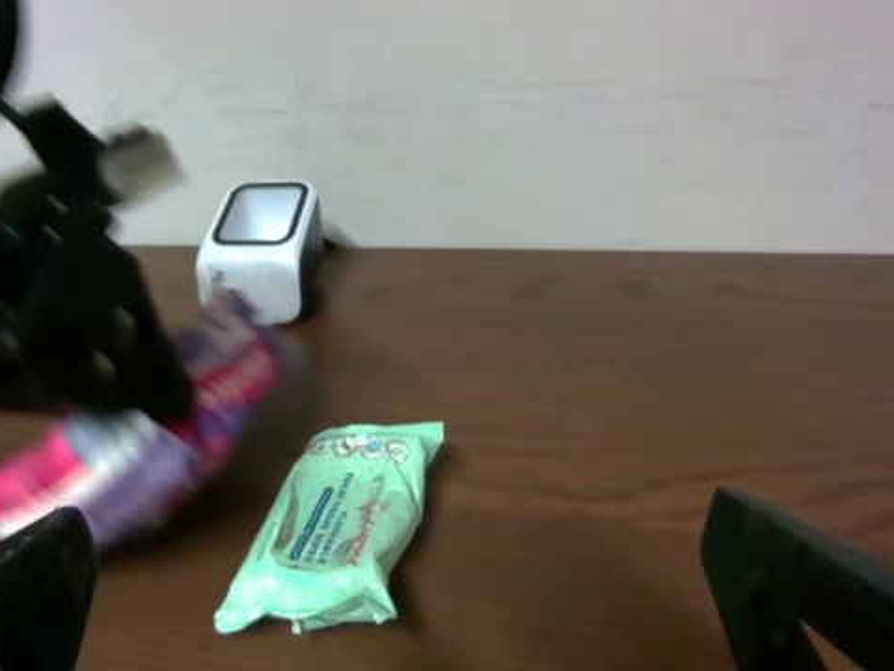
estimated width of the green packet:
64 mm.
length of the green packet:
107 mm.
